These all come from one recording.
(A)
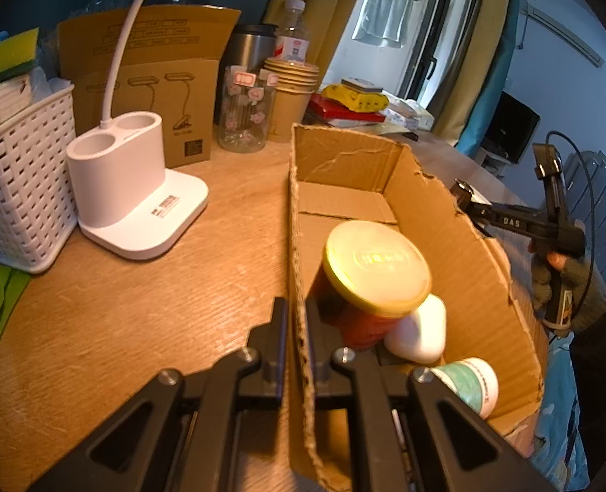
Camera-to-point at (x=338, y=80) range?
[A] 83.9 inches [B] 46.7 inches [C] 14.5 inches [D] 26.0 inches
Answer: [A]
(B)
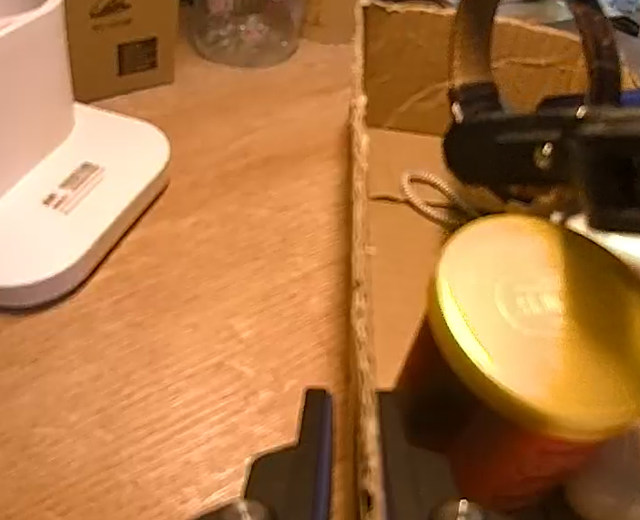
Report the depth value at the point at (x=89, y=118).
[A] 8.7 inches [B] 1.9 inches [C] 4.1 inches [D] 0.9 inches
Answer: [A]
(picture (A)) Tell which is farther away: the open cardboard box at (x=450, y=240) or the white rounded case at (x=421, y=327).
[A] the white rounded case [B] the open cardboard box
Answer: [B]
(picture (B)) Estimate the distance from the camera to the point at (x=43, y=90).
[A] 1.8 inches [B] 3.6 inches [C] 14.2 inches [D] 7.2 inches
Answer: [D]
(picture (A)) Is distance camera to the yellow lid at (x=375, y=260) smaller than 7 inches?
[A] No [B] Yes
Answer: [B]
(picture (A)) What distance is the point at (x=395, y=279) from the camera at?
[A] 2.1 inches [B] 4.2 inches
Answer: [B]
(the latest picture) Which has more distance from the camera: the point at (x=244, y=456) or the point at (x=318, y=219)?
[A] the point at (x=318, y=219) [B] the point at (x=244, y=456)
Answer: [A]
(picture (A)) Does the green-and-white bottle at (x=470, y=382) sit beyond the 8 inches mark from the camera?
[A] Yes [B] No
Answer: [B]
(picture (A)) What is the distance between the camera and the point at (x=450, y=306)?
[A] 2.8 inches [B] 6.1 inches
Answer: [B]
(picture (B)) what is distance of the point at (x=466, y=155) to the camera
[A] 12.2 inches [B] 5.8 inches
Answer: [B]
